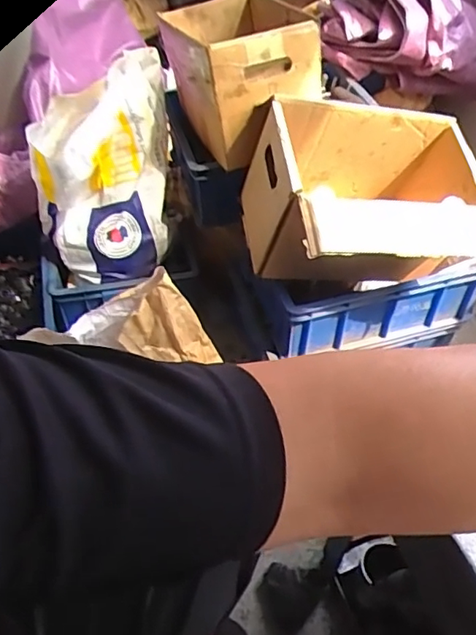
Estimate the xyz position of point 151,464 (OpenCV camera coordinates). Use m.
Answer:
(-0.036, 0.061, 0.236)

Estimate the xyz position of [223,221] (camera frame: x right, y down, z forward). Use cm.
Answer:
(-2.7, -18.1, 107.7)

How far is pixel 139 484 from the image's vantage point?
0.765ft

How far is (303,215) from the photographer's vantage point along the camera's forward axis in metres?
0.751

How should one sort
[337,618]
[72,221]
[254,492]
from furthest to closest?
1. [72,221]
2. [337,618]
3. [254,492]

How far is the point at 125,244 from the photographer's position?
1061mm

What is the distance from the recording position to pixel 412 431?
0.246 meters

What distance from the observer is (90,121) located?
3.391 ft

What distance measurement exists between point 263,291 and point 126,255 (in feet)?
0.874

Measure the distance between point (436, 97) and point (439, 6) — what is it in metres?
0.220

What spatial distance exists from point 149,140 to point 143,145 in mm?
15

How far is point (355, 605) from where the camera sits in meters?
0.837

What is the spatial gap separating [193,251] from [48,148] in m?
0.320

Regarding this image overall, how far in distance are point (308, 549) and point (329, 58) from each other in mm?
949

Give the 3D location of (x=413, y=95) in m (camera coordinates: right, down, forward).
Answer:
(0.375, -0.474, 1.210)

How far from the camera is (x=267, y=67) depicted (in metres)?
0.893

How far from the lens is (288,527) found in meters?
0.263

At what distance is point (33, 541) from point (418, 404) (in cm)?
17.0

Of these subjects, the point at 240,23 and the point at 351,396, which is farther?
the point at 240,23

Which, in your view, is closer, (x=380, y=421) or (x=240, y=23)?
(x=380, y=421)

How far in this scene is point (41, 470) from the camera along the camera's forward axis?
225 millimetres

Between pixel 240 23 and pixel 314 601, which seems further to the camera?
pixel 240 23

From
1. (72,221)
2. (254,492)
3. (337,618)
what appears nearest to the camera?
(254,492)
